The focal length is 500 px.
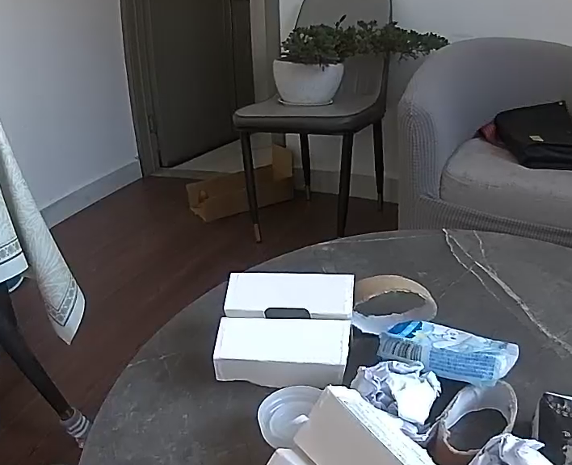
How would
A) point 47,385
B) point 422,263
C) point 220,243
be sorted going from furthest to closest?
point 220,243 > point 47,385 > point 422,263

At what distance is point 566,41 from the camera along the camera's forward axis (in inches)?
52.36

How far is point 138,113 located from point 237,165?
59.1 centimetres

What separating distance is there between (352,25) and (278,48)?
42.3cm

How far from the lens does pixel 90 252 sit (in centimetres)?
176.6

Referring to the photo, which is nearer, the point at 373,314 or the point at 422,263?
the point at 373,314

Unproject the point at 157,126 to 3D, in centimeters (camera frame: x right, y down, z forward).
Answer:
(-66.7, -56.8, 249.3)

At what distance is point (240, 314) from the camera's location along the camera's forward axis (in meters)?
0.287

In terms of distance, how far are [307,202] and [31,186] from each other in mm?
1207

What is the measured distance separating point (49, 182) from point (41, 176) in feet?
0.192

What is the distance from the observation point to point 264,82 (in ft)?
10.023

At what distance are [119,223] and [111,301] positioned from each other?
0.646m

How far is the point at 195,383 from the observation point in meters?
0.294

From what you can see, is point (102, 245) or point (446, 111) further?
point (102, 245)

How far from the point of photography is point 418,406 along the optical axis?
8.68 inches

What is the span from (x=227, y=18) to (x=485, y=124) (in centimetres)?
187.4

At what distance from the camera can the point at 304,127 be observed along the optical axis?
1.407 metres

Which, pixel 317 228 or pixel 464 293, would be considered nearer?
pixel 464 293

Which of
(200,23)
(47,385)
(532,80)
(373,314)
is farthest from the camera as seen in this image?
(200,23)

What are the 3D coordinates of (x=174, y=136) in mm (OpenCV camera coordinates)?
(-604, -528, 2603)

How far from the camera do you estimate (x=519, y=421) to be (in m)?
0.235

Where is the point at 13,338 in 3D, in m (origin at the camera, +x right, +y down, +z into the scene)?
(-0.493, 0.160, 0.777)

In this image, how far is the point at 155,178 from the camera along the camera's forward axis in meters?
2.493
